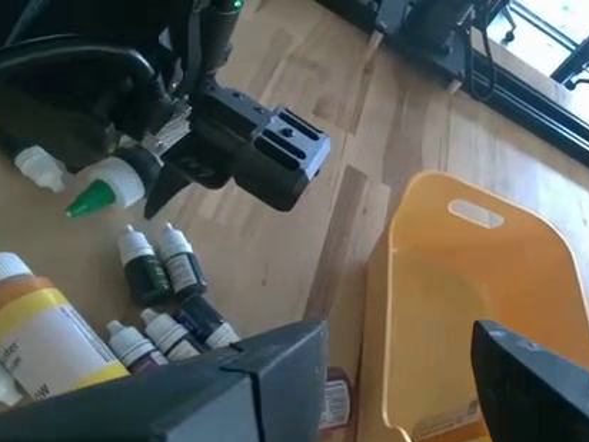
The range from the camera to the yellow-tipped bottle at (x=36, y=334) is 200 millimeters.
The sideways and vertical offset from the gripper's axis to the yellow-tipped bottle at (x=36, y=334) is 153 millimeters to the left and 46 millimeters down.
